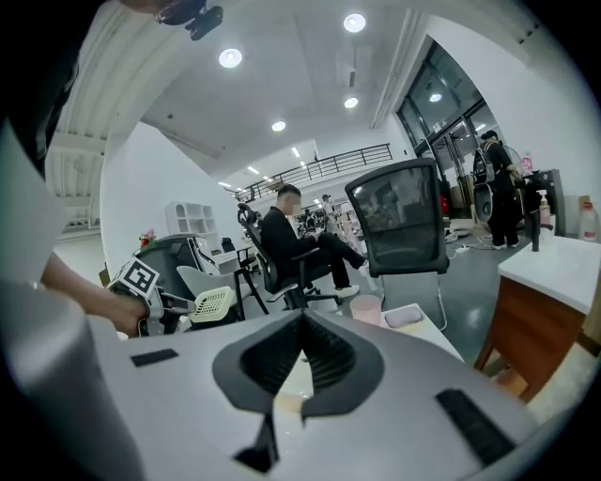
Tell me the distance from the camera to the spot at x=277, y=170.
~668 centimeters

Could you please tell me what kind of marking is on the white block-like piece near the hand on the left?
A black-and-white square marker pattern

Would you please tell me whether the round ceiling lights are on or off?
They are on

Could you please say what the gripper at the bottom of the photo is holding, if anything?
The gripper does not appear to be holding anything.

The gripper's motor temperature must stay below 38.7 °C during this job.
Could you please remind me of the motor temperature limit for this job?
38.7 °C

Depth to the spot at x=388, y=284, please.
~138 centimeters

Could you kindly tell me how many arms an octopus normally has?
An octopus normally has eight arms.

